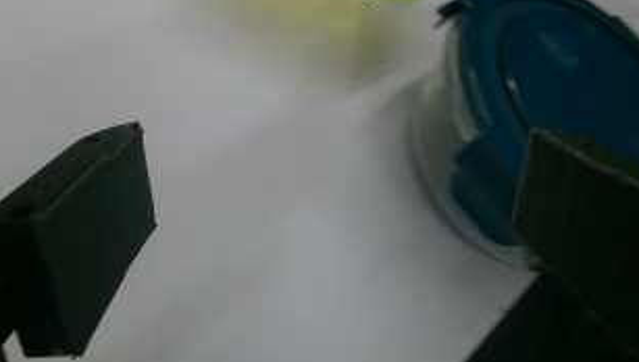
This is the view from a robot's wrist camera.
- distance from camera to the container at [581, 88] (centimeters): 20.1
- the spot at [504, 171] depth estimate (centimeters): 16.5
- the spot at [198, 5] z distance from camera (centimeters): 22.9
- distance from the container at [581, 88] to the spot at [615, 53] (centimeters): 4.4
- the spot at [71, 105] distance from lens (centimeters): 18.2
